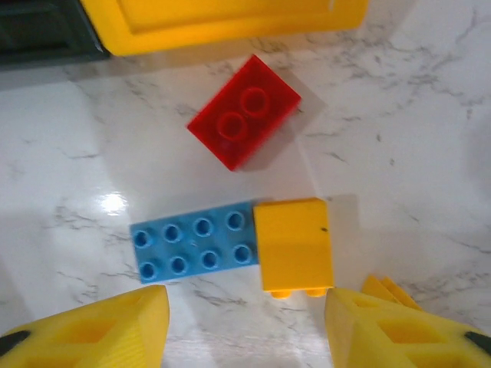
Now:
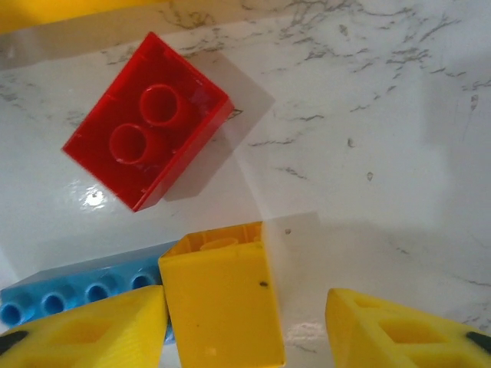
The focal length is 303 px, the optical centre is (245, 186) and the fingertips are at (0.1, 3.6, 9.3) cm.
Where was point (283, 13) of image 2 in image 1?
[335, 46]
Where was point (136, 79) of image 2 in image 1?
[239, 83]
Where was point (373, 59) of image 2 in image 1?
[397, 80]
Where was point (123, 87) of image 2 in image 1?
[231, 88]
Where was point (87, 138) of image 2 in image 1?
[204, 119]
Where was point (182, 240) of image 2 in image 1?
[256, 198]
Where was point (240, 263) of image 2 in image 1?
[309, 213]
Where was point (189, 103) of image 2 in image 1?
[273, 101]
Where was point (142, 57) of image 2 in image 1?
[245, 69]
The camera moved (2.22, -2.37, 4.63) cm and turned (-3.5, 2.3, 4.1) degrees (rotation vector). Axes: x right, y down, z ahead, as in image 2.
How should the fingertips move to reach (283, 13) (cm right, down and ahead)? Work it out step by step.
Same point in image 1: (335, 46)
Lens distortion: small
Corrected for the turn = (335, 46) rotated by (3.5, -2.3, -4.1) degrees = (313, 19)
Shift in x = 313 − 283 = 30 px
Pixels from centre = 313 − 245 = 68 px
Depth = (focal length × move right − pixels from centre × move ahead) ÷ shift = (303 × 2.22 − 68 × 4.63) ÷ 30 = (672.66 − 314.84) ÷ 30 = 357.82 ÷ 30 = 11.9 cm
Right of the camera = (x − centre x) × depth ÷ focal length = (283 − 245) × 11.9 ÷ 303 = 1.5 cm
Down from the camera = (y − centre y) × depth ÷ focal length = (13 − 186) × 11.9 ÷ 303 = -6.8 cm
Offset = (right, down, depth) − fingertips = (1.5, -6.8, 11.9) − (0.1, 3.6, 9.3) = (1.4, -10.4, 2.6) cm
If I closed now, would that point be between the fingertips? no
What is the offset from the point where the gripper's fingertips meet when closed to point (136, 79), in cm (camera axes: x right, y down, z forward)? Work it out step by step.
Same point in image 1: (239, 83)
Lens distortion: small
Corrected for the turn = (239, 83) rotated by (3.5, -2.3, -4.1) degrees = (218, 63)
Shift in x = 218 − 136 = 82 px
Pixels from centre = 218 − 245 = -27 px
Depth = (focal length × move right − pixels from centre × move ahead) ÷ shift = (303 × 2.22 − (-27) × 4.63) ÷ 82 = (672.66 − (-125.01)) ÷ 82 = 797.67 ÷ 82 = 9.7 cm
Right of the camera = (x − centre x) × depth ÷ focal length = (136 − 245) × 9.7 ÷ 303 = -3.5 cm
Down from the camera = (y − centre y) × depth ÷ focal length = (79 − 186) × 9.7 ÷ 303 = -3.4 cm
Offset = (right, down, depth) − fingertips = (-3.5, -3.4, 9.7) − (0.1, 3.6, 9.3) = (-3.6, -7.0, 0.4) cm
If I closed now, would that point be between the fingertips? no
